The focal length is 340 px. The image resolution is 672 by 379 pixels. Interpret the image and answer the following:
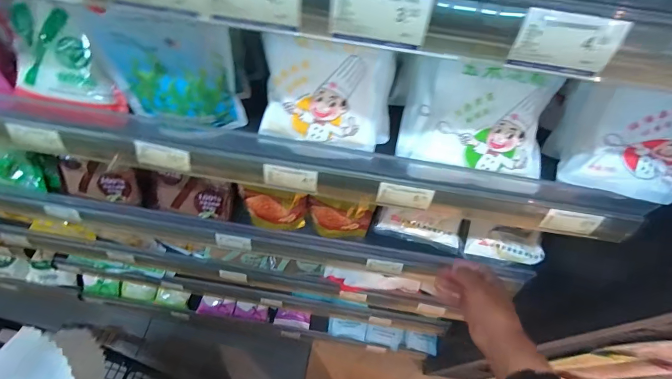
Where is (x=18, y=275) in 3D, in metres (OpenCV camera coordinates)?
(-1.028, 0.280, 1.137)

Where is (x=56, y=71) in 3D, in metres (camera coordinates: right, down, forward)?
(-0.305, -0.129, 0.384)

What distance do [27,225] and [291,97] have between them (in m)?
0.89

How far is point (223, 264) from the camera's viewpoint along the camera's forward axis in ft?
2.67

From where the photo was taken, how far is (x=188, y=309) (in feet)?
3.81

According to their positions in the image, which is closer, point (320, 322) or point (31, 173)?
point (31, 173)

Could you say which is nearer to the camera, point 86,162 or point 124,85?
point 124,85

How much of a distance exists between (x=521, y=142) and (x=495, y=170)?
0.04m

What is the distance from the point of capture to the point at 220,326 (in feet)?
3.84

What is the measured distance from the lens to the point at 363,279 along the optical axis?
0.74 meters

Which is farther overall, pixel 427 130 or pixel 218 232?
pixel 218 232

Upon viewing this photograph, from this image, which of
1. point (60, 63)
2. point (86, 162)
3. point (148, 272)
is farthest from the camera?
point (148, 272)

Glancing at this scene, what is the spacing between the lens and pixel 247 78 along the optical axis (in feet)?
1.45

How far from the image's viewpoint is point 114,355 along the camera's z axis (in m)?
0.94

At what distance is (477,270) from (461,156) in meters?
0.21

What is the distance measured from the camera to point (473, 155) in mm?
381

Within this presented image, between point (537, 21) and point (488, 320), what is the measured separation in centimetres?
34.2

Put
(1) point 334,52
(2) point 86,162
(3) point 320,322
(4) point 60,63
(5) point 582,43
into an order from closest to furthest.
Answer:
(5) point 582,43
(1) point 334,52
(4) point 60,63
(2) point 86,162
(3) point 320,322

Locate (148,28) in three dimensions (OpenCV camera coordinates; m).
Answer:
(-0.169, -0.146, 0.316)

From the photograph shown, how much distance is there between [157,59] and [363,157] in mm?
237

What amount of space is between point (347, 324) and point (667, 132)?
96.1 centimetres

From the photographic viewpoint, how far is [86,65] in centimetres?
39.1

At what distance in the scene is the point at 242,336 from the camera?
1192 mm
